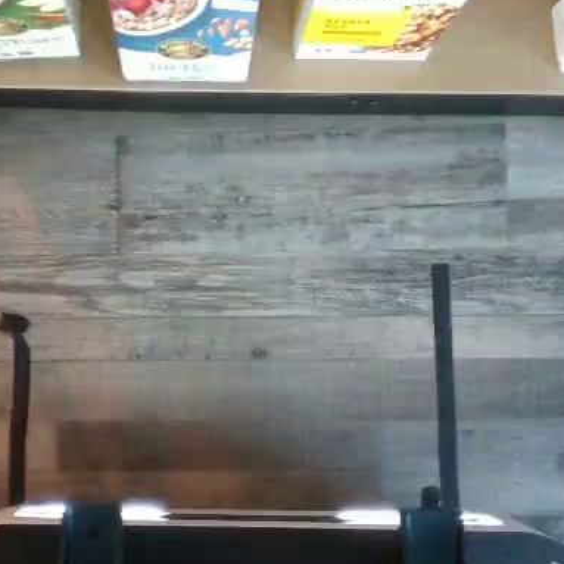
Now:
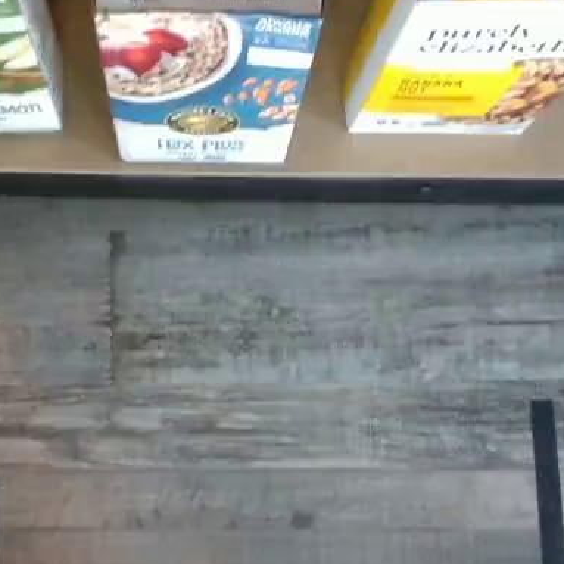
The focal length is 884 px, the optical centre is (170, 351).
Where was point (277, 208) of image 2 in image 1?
[244, 118]
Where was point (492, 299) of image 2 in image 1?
[406, 188]
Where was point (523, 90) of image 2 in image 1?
[416, 26]
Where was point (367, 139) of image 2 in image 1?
[308, 63]
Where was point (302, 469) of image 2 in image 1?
[260, 316]
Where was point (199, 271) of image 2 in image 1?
[184, 167]
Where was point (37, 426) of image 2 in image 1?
[61, 284]
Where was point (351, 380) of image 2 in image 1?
[298, 250]
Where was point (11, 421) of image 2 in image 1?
[41, 281]
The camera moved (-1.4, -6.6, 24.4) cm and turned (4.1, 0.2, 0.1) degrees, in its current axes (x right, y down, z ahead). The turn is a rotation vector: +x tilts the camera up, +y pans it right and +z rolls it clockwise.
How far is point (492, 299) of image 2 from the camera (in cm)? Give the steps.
Same point in image 1: (406, 188)
Lens distortion: small
Without the rotation = (406, 188) rotated by (-4.1, -0.2, -0.1) degrees = (400, 252)
Parallax in x = 400 − 492 = -92 px
Pixels from centre = 400 − 170 = 230 px
Depth = (focal length × move right − pixels from centre × move ahead) ÷ parallax = (884 × (-1.4) − 230 × 24.4) ÷ (-92) = (-1237.6 − 5612) ÷ (-92) = -6849.6 ÷ (-92) = 74.5 cm
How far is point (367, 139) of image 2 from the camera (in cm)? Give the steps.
Same point in image 1: (308, 63)
Lens distortion: small
Without the rotation = (308, 63) rotated by (-4.1, -0.2, -0.1) degrees = (302, 131)
Parallax in x = 302 − 367 = -65 px
Pixels from centre = 302 − 170 = 132 px
Depth = (focal length × move right − pixels from centre × move ahead) ÷ parallax = (884 × (-1.4) − 132 × 24.4) ÷ (-65) = (-1237.6 − 3220.8) ÷ (-65) = -4458.4 ÷ (-65) = 68.6 cm
